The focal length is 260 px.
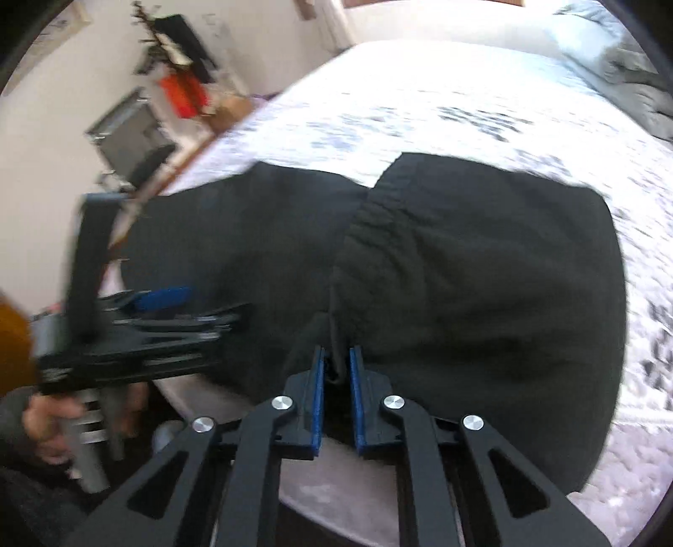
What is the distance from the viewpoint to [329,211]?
21.8cm

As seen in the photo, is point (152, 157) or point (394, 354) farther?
point (152, 157)

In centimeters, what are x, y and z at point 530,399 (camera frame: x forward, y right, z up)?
(10.6, 11.0, -6.4)

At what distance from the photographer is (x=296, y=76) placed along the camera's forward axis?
1732 millimetres

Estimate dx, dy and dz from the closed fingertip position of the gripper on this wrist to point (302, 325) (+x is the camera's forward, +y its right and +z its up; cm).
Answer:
(5.0, -2.5, 1.0)

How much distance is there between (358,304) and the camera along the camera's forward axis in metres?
0.159

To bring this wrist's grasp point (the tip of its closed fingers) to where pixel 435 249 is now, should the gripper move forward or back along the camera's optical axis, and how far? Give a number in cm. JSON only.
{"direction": "forward", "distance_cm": 2.6}

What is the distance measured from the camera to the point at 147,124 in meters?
1.047

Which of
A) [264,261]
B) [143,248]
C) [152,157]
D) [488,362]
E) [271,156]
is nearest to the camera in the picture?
[488,362]

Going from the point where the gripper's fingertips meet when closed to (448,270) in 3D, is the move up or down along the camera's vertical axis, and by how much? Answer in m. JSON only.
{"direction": "up", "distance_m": 0.047}

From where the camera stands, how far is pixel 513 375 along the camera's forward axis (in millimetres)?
115

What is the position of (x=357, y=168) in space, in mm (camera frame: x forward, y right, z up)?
(315, 27, 158)

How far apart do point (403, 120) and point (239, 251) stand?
14.11 inches

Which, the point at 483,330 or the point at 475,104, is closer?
the point at 483,330

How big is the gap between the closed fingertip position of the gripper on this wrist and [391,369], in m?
0.034

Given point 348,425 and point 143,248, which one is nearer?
point 348,425

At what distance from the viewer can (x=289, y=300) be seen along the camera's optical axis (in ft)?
0.632

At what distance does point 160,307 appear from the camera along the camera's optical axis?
19.9 centimetres

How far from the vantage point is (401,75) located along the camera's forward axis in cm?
55.2

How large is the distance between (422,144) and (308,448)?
37.5 cm

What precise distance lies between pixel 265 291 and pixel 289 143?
1.140 feet

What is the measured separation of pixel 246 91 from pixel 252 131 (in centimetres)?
216.7

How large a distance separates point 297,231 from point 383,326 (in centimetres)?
11.7

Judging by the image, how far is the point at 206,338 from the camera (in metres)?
0.136

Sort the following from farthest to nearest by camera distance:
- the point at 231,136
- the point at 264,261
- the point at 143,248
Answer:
the point at 231,136
the point at 143,248
the point at 264,261

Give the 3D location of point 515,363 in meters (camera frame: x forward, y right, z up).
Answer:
(0.116, 0.100, -0.043)

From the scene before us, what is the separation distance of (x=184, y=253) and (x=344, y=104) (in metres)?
0.482
